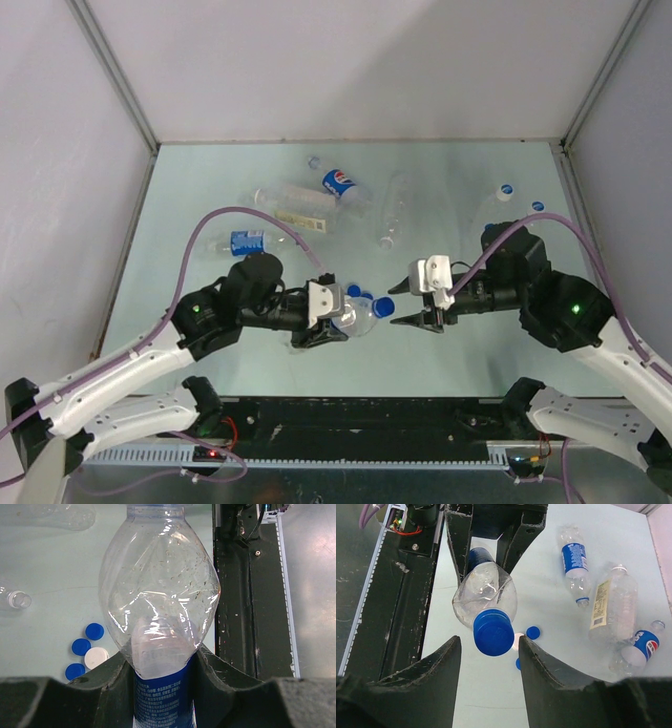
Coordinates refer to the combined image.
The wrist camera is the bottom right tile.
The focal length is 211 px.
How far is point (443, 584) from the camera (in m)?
0.473
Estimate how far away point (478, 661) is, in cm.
43.8
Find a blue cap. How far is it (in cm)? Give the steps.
Pixel: (493, 632)
Opposite edges: (486, 610), (500, 655)
Apparent span = √((500 - 486)² + (655 - 610)²) = 47 px
Physical span ≈ 3.4 cm
Depth = focal length · physical span / apparent span = 211 · 3.4 / 47 = 15.3 cm
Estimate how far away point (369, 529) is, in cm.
46.6
